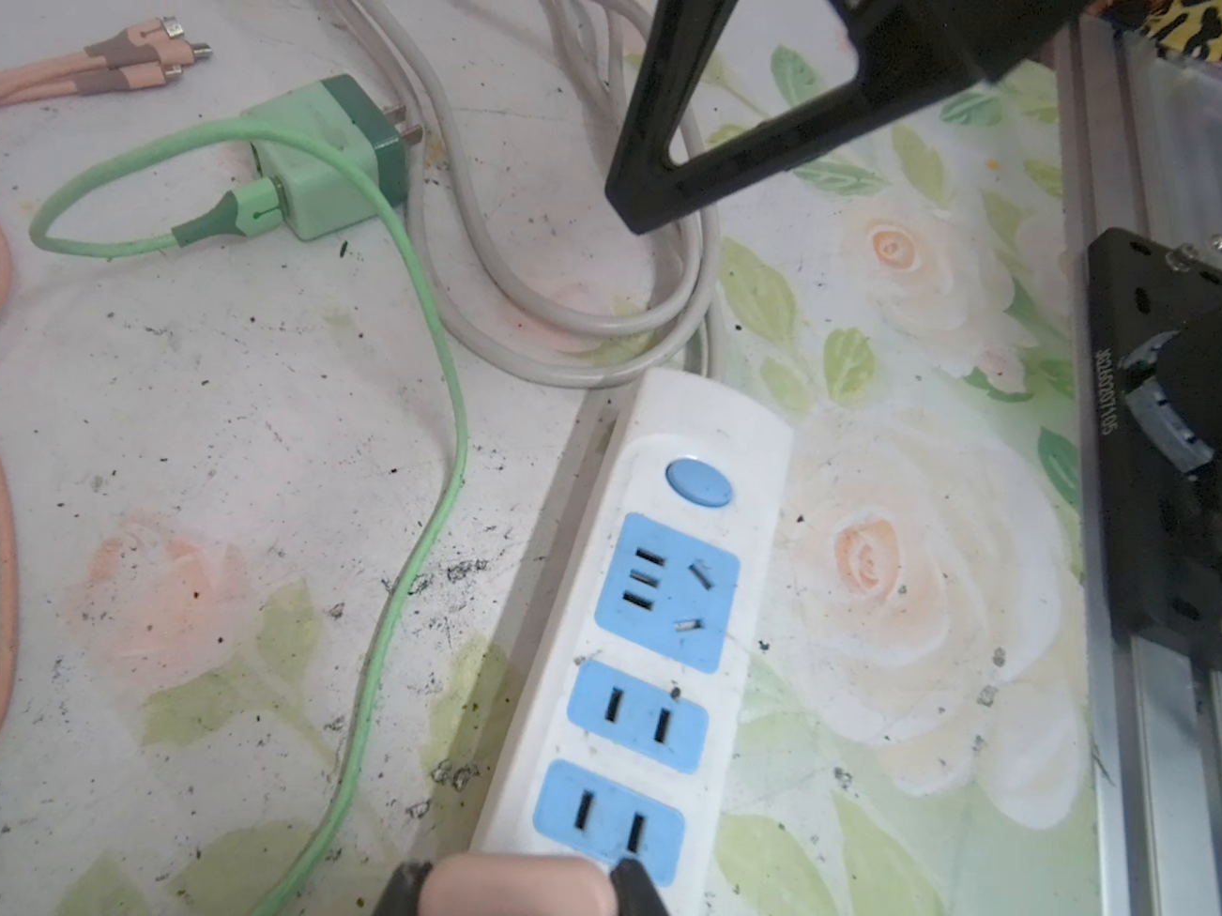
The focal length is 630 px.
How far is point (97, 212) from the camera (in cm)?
22.3
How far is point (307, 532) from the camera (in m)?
0.189
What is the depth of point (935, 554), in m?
0.222
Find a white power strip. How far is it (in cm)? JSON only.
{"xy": [608, 784], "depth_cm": 14.7}
